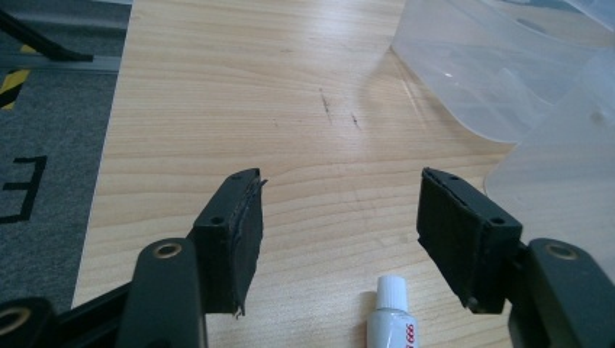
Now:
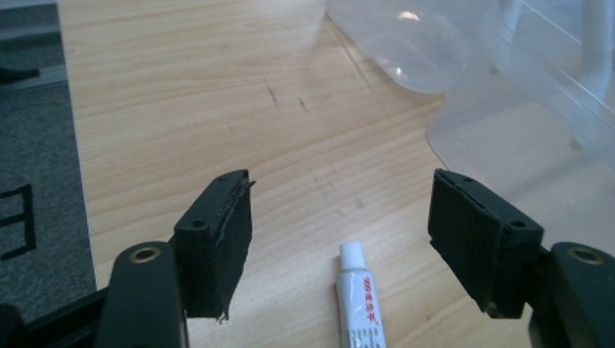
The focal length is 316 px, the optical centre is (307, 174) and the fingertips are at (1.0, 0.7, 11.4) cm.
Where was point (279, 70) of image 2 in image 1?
[336, 84]
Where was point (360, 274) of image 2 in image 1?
[403, 318]
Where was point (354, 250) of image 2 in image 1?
[397, 286]
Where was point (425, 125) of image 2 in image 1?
[484, 174]
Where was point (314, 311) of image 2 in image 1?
out of view
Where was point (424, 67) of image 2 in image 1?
[490, 117]
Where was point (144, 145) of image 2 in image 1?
[181, 118]
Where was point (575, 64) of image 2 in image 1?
out of view
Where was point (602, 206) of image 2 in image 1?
out of view
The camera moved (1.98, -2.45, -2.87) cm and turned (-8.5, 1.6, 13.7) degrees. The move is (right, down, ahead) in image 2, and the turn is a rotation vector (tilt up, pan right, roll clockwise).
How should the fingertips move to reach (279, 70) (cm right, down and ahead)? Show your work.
In image 1: (336, 84)
Lens distortion: small
With the camera's turn undone = (336, 84) rotated by (8.5, -1.6, -13.7) degrees = (299, 28)
Shift in y = 28 - 70 = -42 px
Pixels from centre = 28 - 174 = -146 px
Depth = (focal length × move down - pixels from centre × move ahead) / shift = (316 × (-2.45) - (-146) × (-2.87)) / (-42) = (-774.2 - 419.02) / (-42) = -1193.22 / (-42) = 28.4 cm
Right of the camera = (x - centre x) × depth / focal length = (279 - 307) × 28.4 / 316 = -2.5 cm
Down from the camera = (y - centre y) × depth / focal length = (70 - 174) × 28.4 / 316 = -9.3 cm
From the fingertips = (right, down, depth) - fingertips = (-2.5, -9.3, 28.4) - (1.0, 0.7, 11.4) = (-3.5, -10.0, 17.0) cm
Between the fingers? no
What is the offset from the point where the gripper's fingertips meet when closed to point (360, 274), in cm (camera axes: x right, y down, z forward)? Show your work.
In image 1: (403, 318)
Lens distortion: small
With the camera's turn undone = (403, 318) rotated by (8.5, -1.6, -13.7) degrees = (413, 240)
Shift in x = 413 - 360 = 53 px
Pixels from centre = 413 - 307 = 106 px
Depth = (focal length × move right - pixels from centre × move ahead) / shift = (316 × 1.98 - 106 × (-2.87)) / 53 = (625.68 - (-304.22)) / 53 = 929.9 / 53 = 17.5 cm
Right of the camera = (x - centre x) × depth / focal length = (360 - 307) × 17.5 / 316 = 2.9 cm
Down from the camera = (y - centre y) × depth / focal length = (274 - 174) × 17.5 / 316 = 5.5 cm
From the fingertips = (right, down, depth) - fingertips = (2.9, 5.5, 17.5) - (1.0, 0.7, 11.4) = (1.9, 4.8, 6.1) cm
Between the fingers? no
